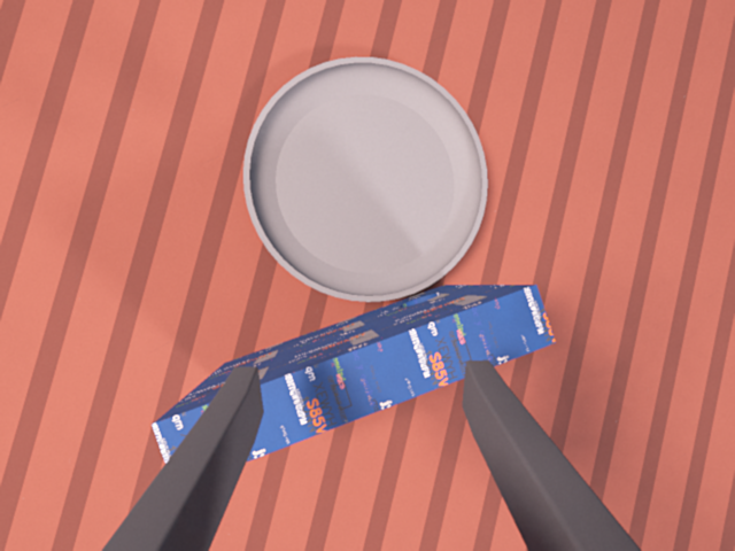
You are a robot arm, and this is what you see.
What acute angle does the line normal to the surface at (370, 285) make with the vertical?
27 deg
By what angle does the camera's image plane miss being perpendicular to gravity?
7 deg
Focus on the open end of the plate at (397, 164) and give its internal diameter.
20.6 cm
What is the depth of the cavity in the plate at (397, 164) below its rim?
1.7 cm
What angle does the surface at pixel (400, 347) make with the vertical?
90 deg
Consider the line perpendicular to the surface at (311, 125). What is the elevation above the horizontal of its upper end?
90 deg
